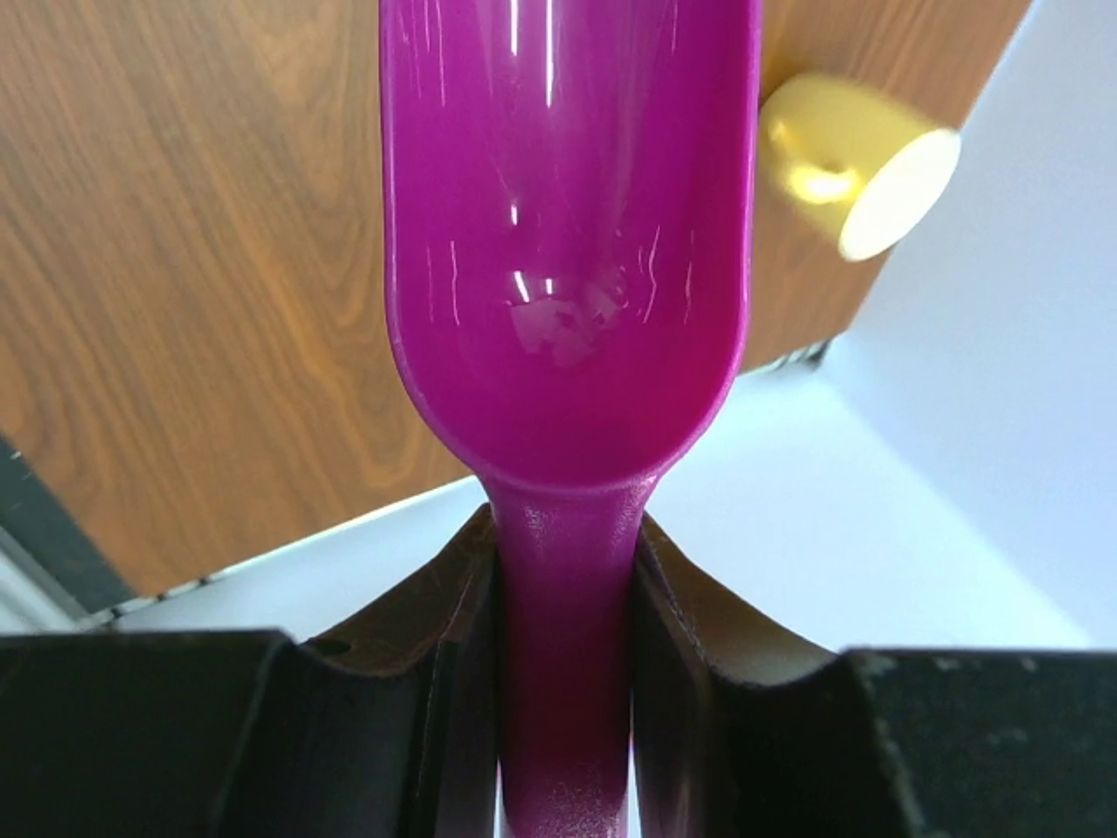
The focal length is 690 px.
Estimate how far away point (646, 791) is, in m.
0.087
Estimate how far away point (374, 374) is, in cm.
43.4
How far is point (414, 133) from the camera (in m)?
0.100
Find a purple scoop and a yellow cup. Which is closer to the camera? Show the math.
Purple scoop: pixel (568, 138), depth ~ 10.4 cm
Yellow cup: pixel (863, 164), depth ~ 37.8 cm
Comparison: 10.4 < 37.8
Closer to the camera: purple scoop
